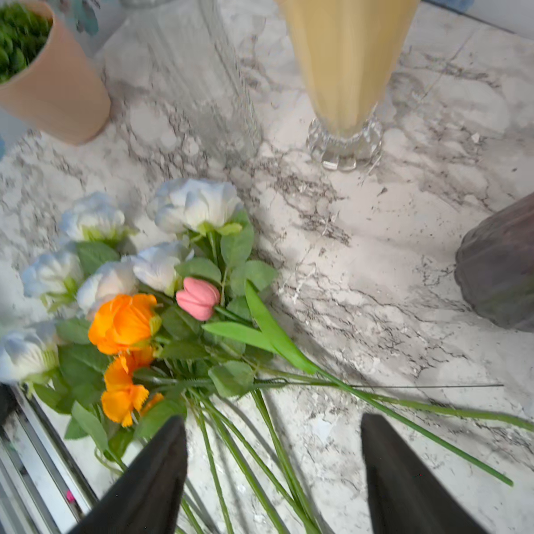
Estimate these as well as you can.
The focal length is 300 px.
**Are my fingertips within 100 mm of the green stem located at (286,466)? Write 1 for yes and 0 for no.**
0

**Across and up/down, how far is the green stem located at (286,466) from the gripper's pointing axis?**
In the gripper frame, pointing the fingers straight at the green stem located at (286,466) calls for a shift of 17 mm to the right and 198 mm down.

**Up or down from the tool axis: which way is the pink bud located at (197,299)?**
In the tool frame, the vertical direction toward the pink bud located at (197,299) is down.

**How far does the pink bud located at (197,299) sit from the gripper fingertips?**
From the end effector fingertips to the pink bud located at (197,299) it is 205 mm.

